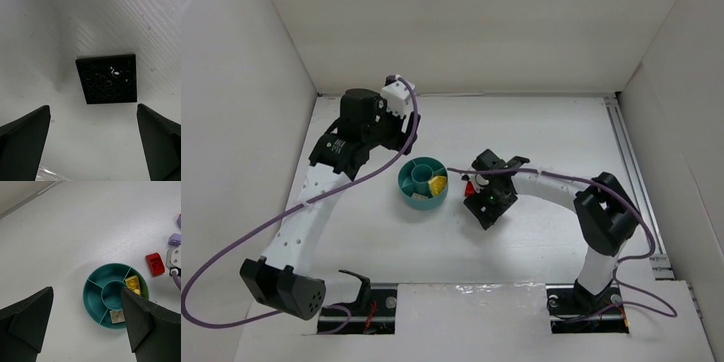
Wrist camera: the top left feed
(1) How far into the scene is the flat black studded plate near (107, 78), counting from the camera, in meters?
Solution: Approximately 0.143 meters
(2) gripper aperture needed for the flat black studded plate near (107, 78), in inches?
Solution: Approximately 1.9 inches
